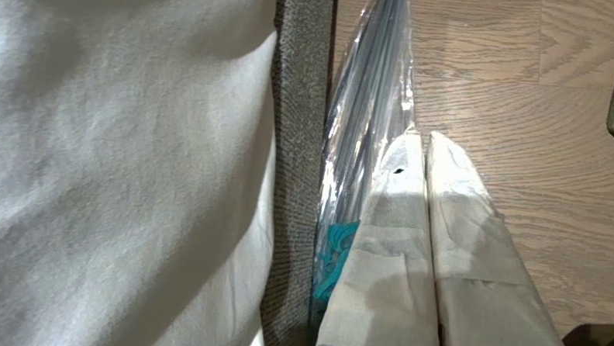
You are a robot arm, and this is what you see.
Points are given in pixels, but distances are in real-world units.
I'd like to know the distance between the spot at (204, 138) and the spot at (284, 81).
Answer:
Somewhere around 142 millimeters.
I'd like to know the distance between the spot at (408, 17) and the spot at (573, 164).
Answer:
Somewhere around 281 millimeters.
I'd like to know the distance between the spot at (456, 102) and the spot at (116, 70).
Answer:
Somewhere around 532 millimeters.
